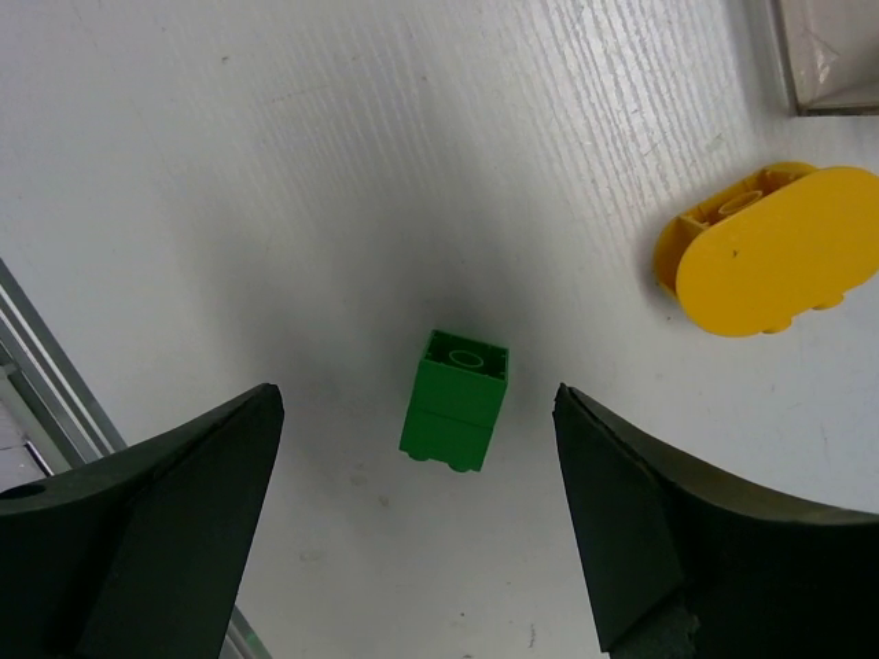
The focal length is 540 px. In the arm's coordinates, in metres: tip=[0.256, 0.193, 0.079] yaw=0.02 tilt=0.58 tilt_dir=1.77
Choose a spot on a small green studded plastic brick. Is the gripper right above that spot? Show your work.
Small green studded plastic brick: pixel (459, 390)
Going straight down, the gripper lands at: (442, 330)
Offset right in the picture: about 0.009 m
Offset up in the picture: about -0.014 m
Picture right, in the arm's axes = (cos(yaw), sin(yaw)) = (cos(0.02), sin(0.02)) = (1.000, 0.020)
Picture up, in the arm's axes = (-sin(yaw), cos(yaw)) = (-0.020, 1.000)
Move = offset right * picture right + offset up * picture up = 0.009 * (1.000, 0.020) + (-0.014) * (-0.020, 1.000) = (0.009, -0.014) m
Goal = tip + move = (0.256, 0.193) + (0.009, -0.014) = (0.265, 0.179) m
Distance to move = sqrt(0.009^2 + (-0.014)^2) = 0.017 m
Lined up (within 0.02 m)? 0.017 < 0.02, so yes
